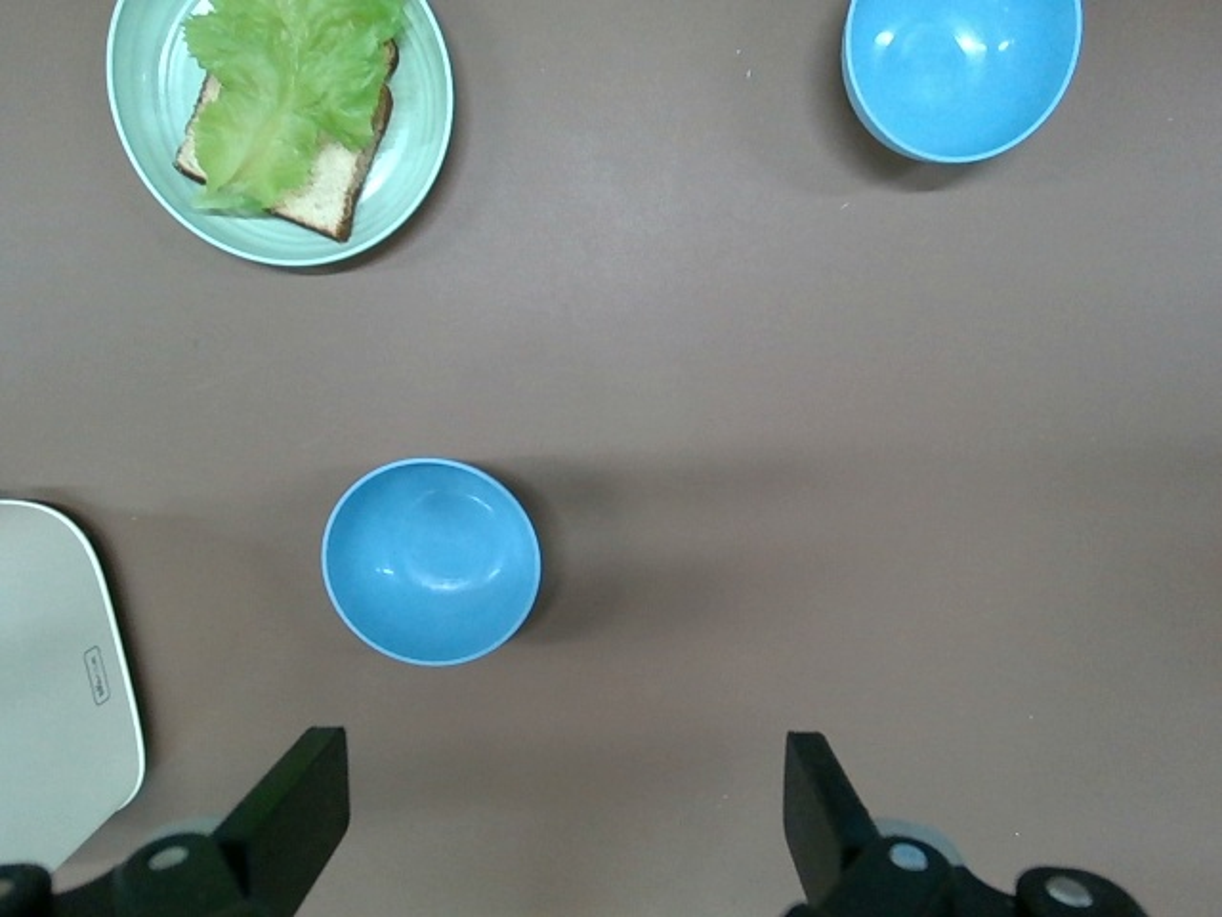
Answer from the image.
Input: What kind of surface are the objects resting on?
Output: The objects are resting on a plain, smooth, brownish-grey surface.
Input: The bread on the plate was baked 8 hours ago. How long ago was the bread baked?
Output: 8 hours ago
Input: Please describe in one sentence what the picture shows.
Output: The picture shows a light green plate holding bread topped with lettuce, two blue bowls, and part of a pale flat object on a brownish-grey surface, with two black gripper fingers at the bottom edge.
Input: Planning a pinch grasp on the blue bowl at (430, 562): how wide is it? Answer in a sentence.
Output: The estimated width of the blue bowl at (430, 562) is 5.3 in.
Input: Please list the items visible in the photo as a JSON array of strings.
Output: ["plate", "bread", "lettuce", "blue bowl", "blue bowl", "pale flat object with rounded corners", "black gripper fingers"]
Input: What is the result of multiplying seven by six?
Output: Forty-two
